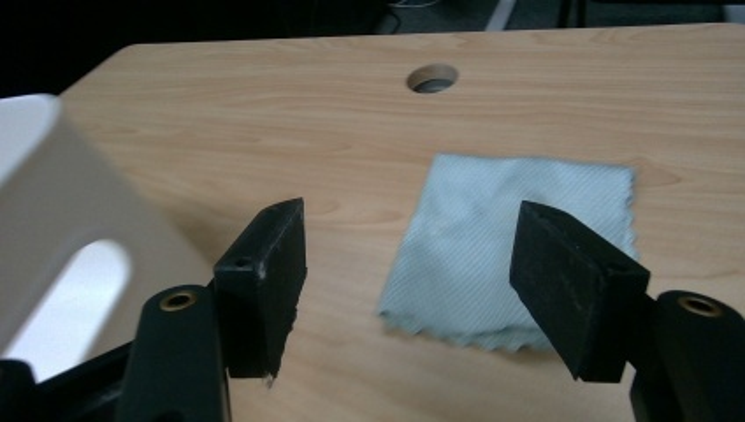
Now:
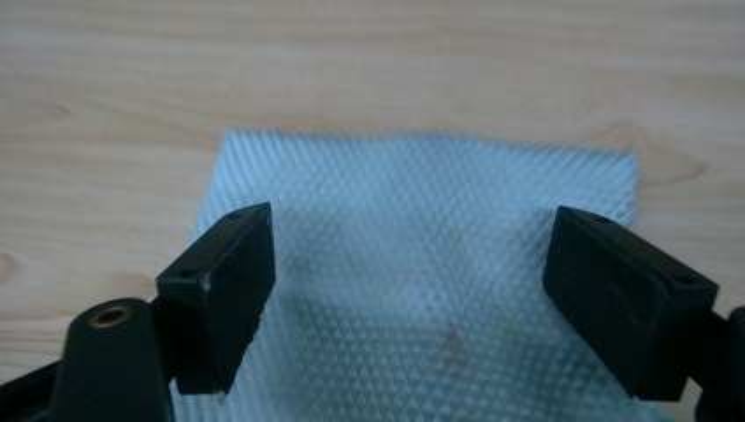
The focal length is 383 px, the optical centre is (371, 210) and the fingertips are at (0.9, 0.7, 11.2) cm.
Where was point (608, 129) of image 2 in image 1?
[630, 160]
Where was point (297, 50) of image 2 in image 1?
[463, 120]
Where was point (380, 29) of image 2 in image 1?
[507, 111]
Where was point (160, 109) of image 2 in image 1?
[395, 146]
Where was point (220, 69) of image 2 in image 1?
[423, 129]
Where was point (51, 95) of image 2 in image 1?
[341, 139]
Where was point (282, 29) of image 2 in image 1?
[454, 110]
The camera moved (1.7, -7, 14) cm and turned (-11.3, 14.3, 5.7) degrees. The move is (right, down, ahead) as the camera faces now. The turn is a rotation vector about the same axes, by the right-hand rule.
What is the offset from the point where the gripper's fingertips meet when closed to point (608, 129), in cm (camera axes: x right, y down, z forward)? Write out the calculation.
In image 1: (630, 160)
Lens distortion: small
Corrected for the turn = (630, 160) rotated by (11.3, -14.3, -5.7) degrees = (508, 72)
Parallax in x = 508 - 608 = -100 px
Pixels from centre = 508 - 371 = 137 px
Depth = (focal length × move right - pixels from centre × move ahead) / parallax = (383 × 1.7 - 137 × 14) / (-100) = (651.1 - 1918) / (-100) = -1266.9 / (-100) = 12.7 cm
Right of the camera = (x - centre x) × depth / focal length = (608 - 371) × 12.7 / 383 = 7.9 cm
Down from the camera = (y - centre y) × depth / focal length = (129 - 210) × 12.7 / 383 = -2.7 cm
Offset = (right, down, depth) - fingertips = (7.9, -2.7, 12.7) - (0.9, 0.7, 11.2) = (7.0, -3.4, 1.5) cm
Between the fingers? no
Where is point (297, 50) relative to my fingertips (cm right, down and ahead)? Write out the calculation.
In image 1: (463, 120)
Lens distortion: small
Corrected for the turn = (463, 120) rotated by (11.3, -14.3, -5.7) degrees = (355, 34)
Parallax in x = 355 - 297 = 58 px
Pixels from centre = 355 - 371 = -16 px
Depth = (focal length × move right - pixels from centre × move ahead) / parallax = (383 × 1.7 - (-16) × 14) / 58 = (651.1 - (-224)) / 58 = 875.1 / 58 = 15.1 cm
Right of the camera = (x - centre x) × depth / focal length = (297 - 371) × 15.1 / 383 = -2.9 cm
Down from the camera = (y - centre y) × depth / focal length = (50 - 210) × 15.1 / 383 = -6.3 cm
Offset = (right, down, depth) - fingertips = (-2.9, -6.3, 15.1) - (0.9, 0.7, 11.2) = (-3.8, -7.0, 3.9) cm
Between the fingers? no
